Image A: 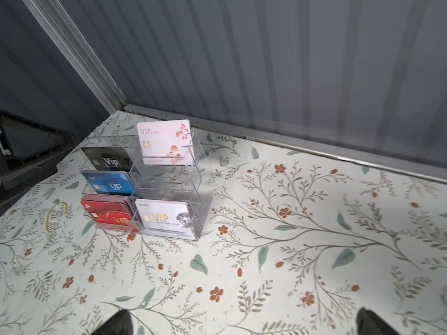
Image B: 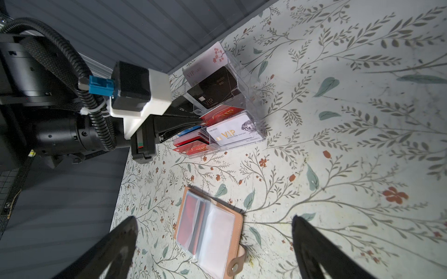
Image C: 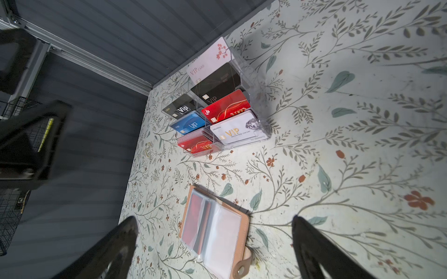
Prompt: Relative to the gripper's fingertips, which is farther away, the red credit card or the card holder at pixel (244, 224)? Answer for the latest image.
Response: the red credit card

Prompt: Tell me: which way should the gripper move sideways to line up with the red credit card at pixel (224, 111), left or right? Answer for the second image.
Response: right

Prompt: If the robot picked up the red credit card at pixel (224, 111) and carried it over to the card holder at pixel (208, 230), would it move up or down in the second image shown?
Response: down

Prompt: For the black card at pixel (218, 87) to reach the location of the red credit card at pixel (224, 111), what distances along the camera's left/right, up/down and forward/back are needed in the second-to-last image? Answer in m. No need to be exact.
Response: right by 0.01 metres, down by 0.04 metres, forward by 0.00 metres

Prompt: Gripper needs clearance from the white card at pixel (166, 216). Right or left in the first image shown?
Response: right

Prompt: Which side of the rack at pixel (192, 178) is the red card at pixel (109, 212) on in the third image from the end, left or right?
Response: left

